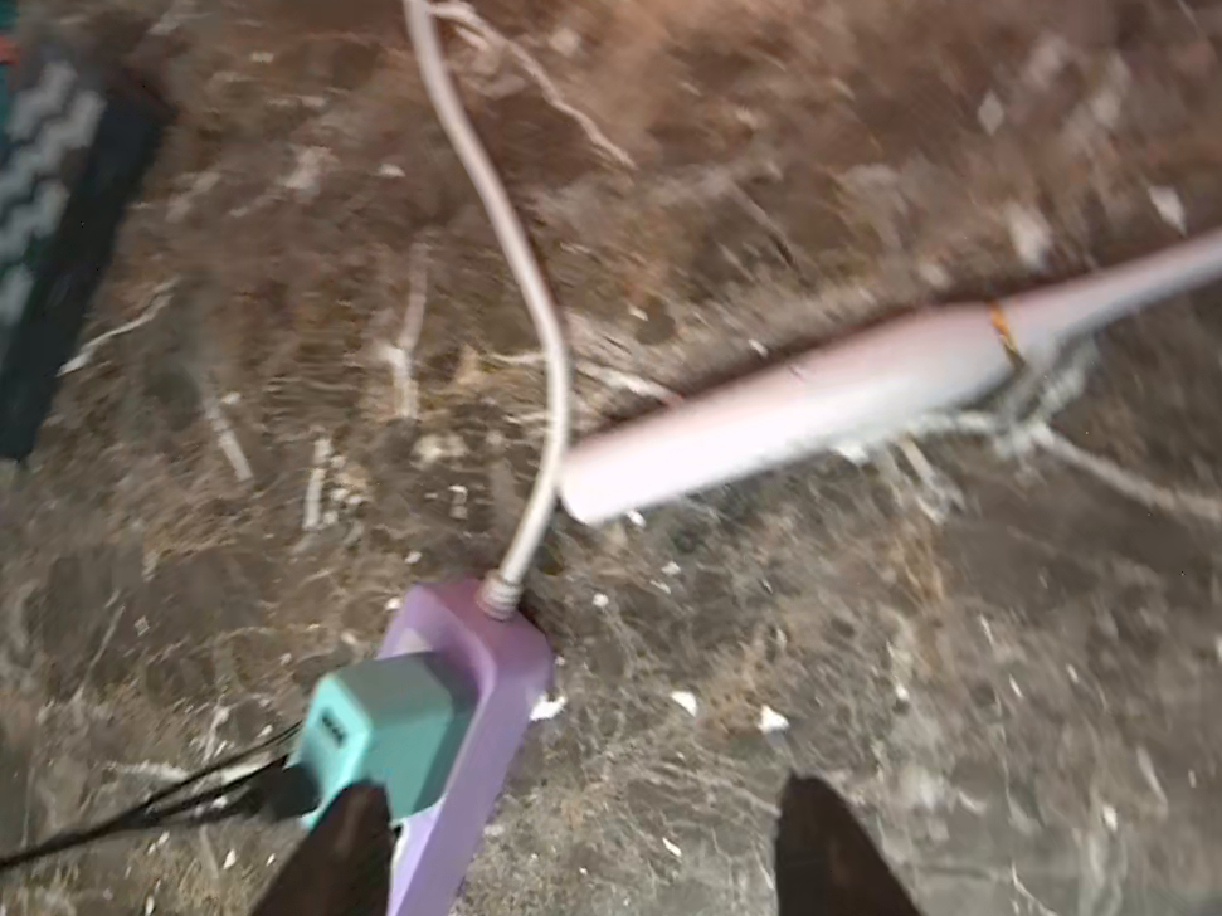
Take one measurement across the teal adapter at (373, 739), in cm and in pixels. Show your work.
Real span: about 4.9 cm
Edge pixels: (296, 743), (463, 735)
Span in pixels = sqrt((463 - 296)^2 + (743 - 735)^2) = 167 px
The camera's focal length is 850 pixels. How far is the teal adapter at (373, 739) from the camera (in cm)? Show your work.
Distance = focal length * real span / span in pixels = 850 * 4.9 / 167 = 24.9 cm
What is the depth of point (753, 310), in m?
0.267
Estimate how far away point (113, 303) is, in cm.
51.2
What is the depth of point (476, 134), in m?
0.351
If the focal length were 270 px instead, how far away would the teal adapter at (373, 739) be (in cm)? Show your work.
Distance = focal length * real span / span in pixels = 270 * 4.9 / 167 = 7.9 cm
